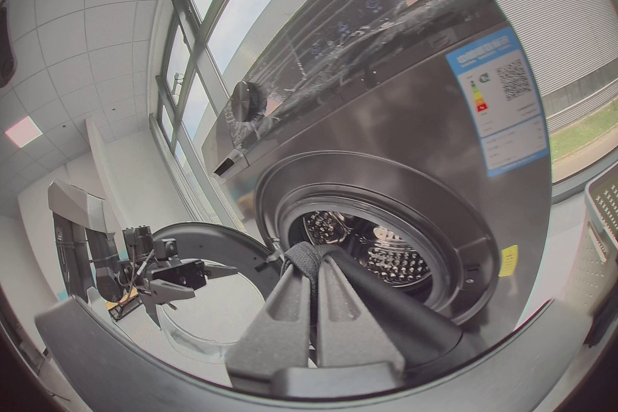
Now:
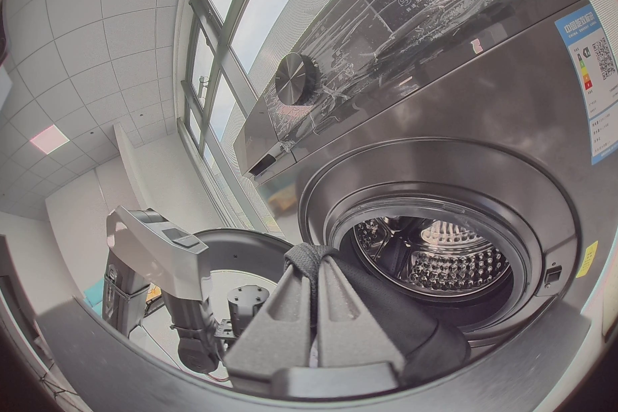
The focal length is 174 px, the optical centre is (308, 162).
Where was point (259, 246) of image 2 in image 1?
[222, 237]
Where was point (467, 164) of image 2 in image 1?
[366, 172]
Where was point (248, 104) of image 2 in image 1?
[220, 104]
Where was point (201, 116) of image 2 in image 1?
[174, 113]
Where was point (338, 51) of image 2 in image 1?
[272, 84]
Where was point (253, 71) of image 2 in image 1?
[228, 70]
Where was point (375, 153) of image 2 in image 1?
[301, 161]
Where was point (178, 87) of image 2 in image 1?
[153, 82]
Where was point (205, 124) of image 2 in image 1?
[177, 121]
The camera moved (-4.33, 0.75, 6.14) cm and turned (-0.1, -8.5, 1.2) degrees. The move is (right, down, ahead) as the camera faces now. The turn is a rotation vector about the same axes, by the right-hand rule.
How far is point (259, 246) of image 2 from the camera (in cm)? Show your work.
Match in image 1: (222, 237)
Lens distortion: too large to triangulate
Depth by eye ≈ 31.6 cm
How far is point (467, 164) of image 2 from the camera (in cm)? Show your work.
Match in image 1: (366, 172)
Lens distortion: too large to triangulate
Depth by eye ≈ 11.5 cm
